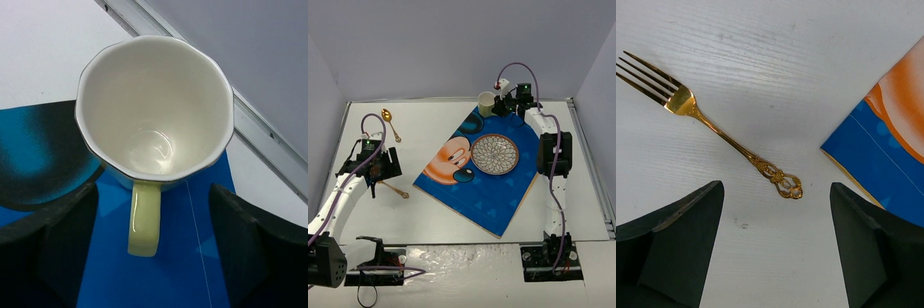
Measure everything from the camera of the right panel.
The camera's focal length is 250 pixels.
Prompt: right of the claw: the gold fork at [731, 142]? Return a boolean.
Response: False

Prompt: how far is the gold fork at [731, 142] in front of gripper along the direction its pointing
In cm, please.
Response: 8.2

